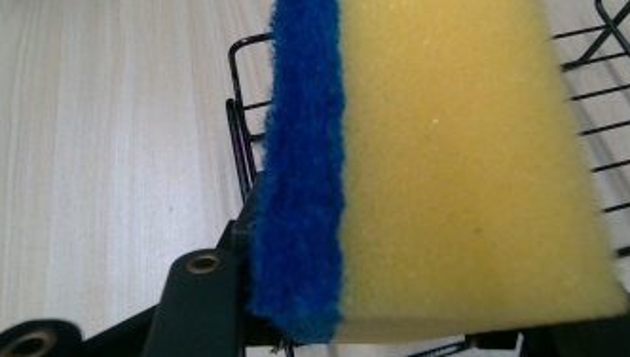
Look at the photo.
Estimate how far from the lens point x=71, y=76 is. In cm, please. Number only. 25.6
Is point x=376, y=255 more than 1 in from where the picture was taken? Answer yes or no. yes
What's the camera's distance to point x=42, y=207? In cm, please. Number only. 22.4
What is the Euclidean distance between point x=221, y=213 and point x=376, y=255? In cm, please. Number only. 16.8
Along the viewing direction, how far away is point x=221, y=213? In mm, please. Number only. 216
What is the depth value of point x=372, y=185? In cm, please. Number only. 6.0
